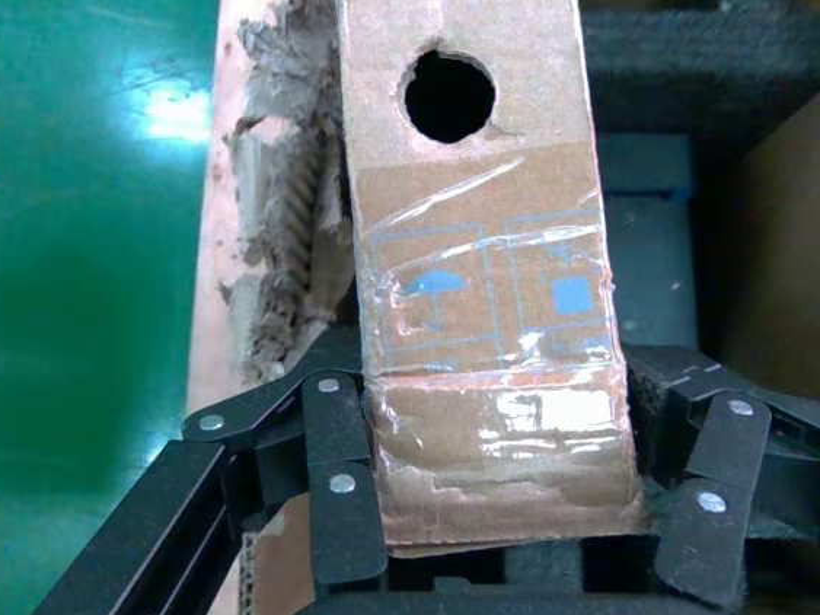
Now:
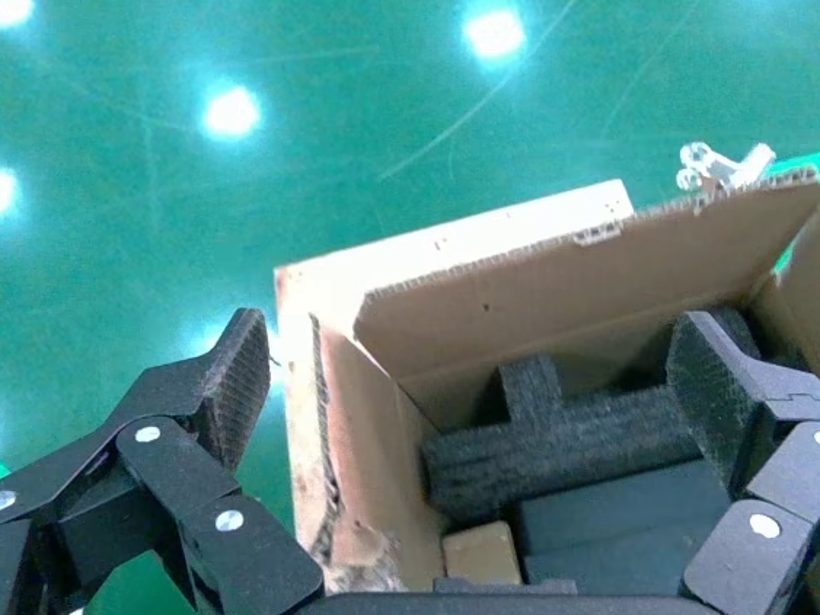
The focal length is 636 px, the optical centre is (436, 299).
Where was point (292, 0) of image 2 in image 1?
out of view
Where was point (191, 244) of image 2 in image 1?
out of view
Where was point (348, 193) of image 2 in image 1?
out of view
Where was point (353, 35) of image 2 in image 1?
out of view
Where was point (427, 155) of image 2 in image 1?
out of view
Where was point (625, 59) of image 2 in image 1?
out of view
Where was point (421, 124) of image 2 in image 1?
out of view
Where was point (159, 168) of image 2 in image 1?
out of view
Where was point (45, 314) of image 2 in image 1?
out of view
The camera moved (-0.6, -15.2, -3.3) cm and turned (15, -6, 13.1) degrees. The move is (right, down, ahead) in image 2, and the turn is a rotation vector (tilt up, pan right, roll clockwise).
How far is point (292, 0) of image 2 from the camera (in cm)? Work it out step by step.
Match in image 1: out of view, so can't triangulate
Depth by eye: about 60.0 cm
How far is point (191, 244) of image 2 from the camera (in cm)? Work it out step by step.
Match in image 1: out of view, so can't triangulate
Depth by eye: about 53.8 cm
